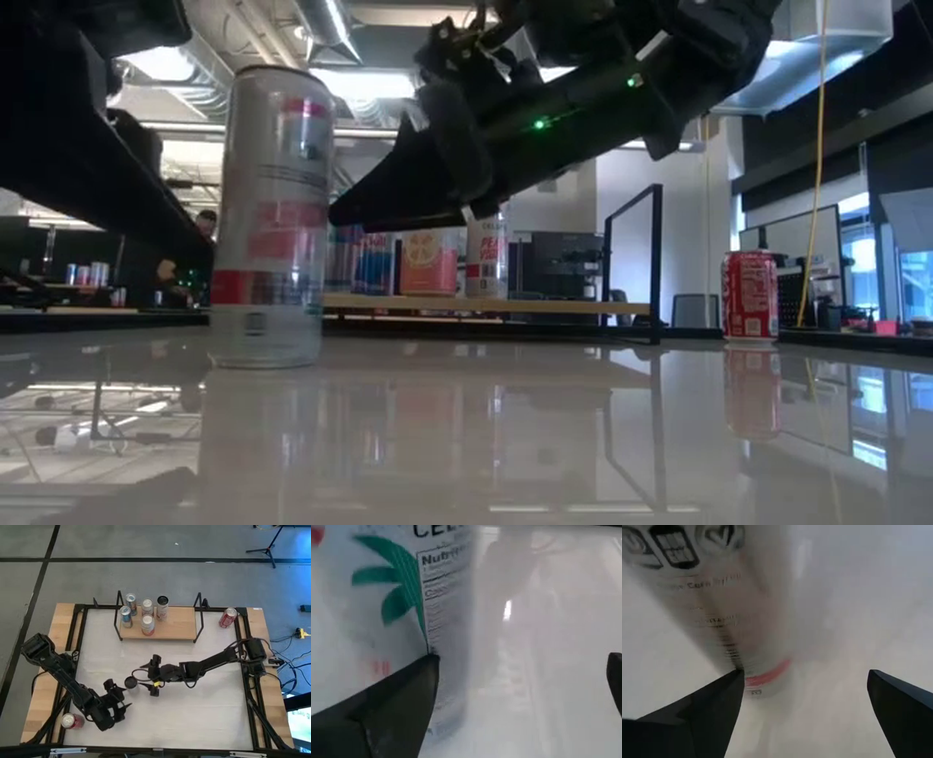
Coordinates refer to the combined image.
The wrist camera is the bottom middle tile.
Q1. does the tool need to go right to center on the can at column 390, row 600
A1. No

